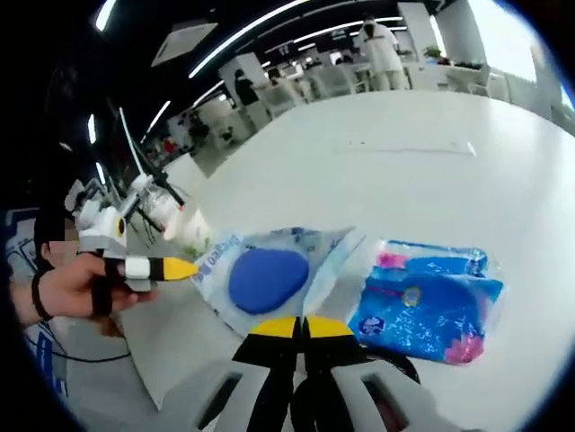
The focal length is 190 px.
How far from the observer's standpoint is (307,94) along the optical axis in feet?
9.044

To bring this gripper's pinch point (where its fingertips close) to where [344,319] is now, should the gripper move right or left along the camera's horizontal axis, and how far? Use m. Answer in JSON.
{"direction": "right", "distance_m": 0.034}

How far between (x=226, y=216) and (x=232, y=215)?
0.015m

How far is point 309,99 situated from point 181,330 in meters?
3.539

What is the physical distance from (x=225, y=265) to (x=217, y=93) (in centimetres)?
492.6

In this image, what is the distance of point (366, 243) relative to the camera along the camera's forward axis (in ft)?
0.671

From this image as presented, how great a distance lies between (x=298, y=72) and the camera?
2521 mm

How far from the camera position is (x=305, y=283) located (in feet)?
0.466

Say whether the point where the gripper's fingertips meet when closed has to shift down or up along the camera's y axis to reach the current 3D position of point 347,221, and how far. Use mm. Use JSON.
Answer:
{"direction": "up", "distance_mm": 58}

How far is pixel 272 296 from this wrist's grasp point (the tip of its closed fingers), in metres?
0.038

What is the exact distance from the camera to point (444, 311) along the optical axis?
112 mm

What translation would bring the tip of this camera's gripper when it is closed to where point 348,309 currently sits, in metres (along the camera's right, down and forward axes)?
(0.038, 0.025, 0.036)

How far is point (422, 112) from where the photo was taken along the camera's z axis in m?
0.377

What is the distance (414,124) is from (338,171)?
0.848 ft

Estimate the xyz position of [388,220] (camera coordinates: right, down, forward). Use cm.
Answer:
(11.3, -0.4, 21.2)

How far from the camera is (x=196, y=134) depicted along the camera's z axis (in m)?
3.857

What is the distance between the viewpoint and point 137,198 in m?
0.377

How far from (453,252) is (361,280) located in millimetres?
106

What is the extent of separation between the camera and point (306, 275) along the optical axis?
0.476 ft

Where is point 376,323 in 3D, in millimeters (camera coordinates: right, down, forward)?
(69, 85, 136)

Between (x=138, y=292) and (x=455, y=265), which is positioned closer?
(x=455, y=265)

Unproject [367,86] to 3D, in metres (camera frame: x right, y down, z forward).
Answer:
(0.994, -1.893, 1.986)

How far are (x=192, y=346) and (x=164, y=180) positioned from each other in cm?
61.0

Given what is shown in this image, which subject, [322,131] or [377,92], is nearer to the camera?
[322,131]

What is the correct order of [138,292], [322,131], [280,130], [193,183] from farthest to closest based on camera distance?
1. [193,183]
2. [280,130]
3. [322,131]
4. [138,292]

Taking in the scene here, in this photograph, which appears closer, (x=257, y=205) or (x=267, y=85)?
(x=257, y=205)

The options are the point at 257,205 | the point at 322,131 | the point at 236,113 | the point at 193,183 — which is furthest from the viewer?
the point at 236,113
